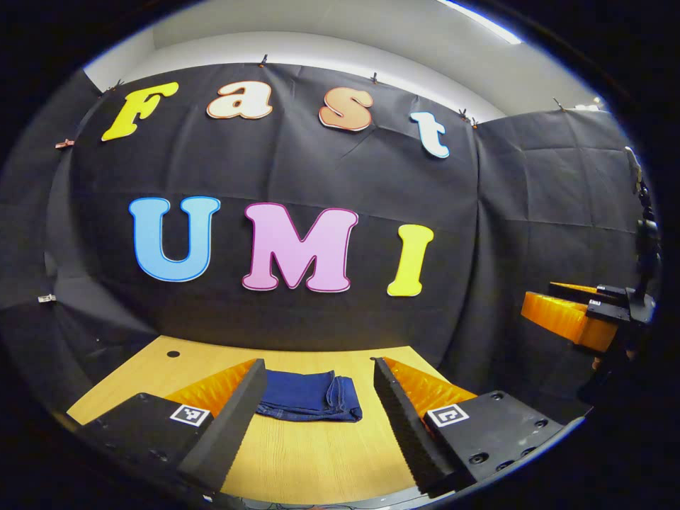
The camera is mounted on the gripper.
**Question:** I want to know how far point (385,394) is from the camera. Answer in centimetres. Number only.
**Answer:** 10.1

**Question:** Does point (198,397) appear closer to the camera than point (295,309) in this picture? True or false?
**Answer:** true

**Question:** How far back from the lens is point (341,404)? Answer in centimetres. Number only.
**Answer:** 47.8

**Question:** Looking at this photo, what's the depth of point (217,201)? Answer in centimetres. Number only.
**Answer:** 61.3

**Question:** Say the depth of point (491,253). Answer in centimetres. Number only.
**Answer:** 84.2

